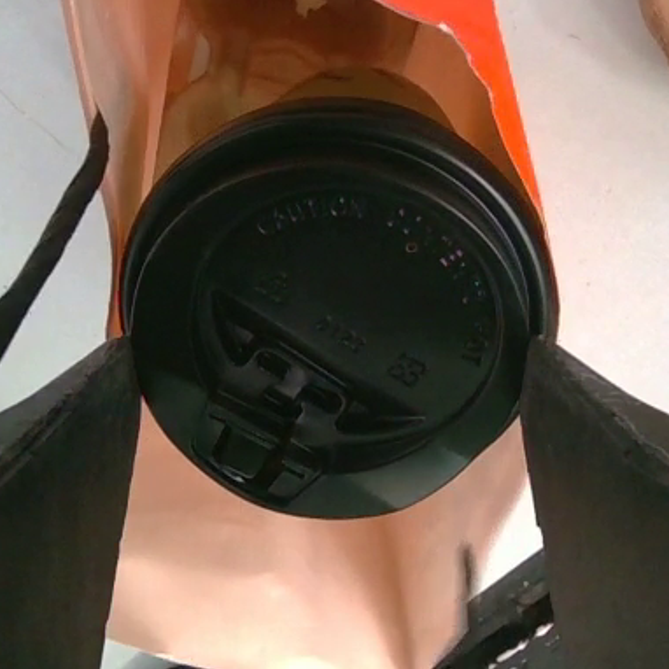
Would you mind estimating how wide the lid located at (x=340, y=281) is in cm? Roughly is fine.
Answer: 8
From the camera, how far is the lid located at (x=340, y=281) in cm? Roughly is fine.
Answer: 14
